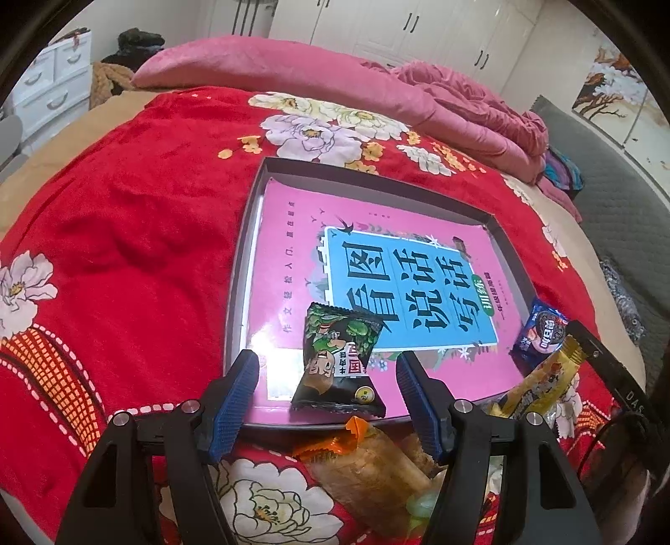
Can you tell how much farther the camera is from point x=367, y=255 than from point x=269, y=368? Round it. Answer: about 8cm
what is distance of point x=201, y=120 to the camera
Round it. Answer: about 29cm
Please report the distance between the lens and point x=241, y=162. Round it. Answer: about 25cm
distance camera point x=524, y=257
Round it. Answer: about 30cm
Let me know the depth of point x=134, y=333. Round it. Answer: about 13cm
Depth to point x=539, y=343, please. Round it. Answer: about 18cm
